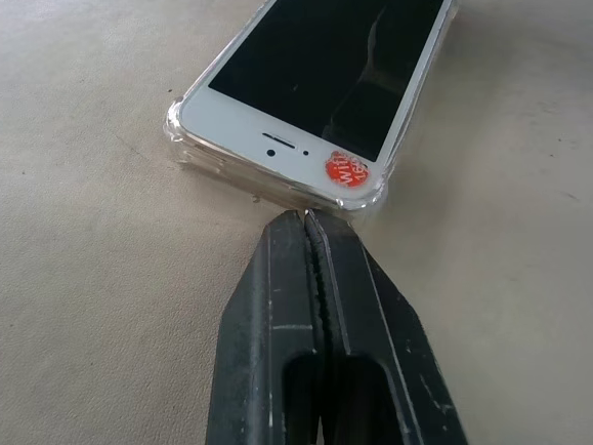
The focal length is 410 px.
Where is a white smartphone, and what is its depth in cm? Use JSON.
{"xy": [309, 95], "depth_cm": 11.7}
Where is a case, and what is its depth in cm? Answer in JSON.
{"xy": [194, 152], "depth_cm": 11.1}
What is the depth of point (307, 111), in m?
0.11
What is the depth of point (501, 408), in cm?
8.4
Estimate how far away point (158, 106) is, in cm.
12.3
